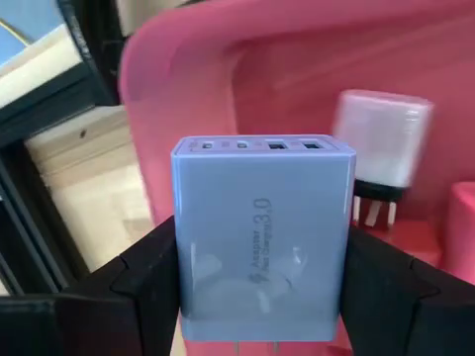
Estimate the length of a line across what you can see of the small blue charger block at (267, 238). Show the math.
Real size ~ 4.3 cm
Edges: (177, 238), (346, 238)
Apparent size = 346 - 177 = 169 px
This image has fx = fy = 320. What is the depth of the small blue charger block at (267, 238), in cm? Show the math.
Distance from the camera = focal length * real size / apparent size = 320 * 4.3 / 169 = 8.1 cm
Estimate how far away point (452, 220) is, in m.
0.119
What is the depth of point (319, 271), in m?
0.083
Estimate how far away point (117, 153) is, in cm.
18.6
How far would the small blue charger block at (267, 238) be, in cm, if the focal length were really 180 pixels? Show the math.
Distance from the camera = focal length * real size / apparent size = 180 * 4.3 / 169 = 4.6 cm
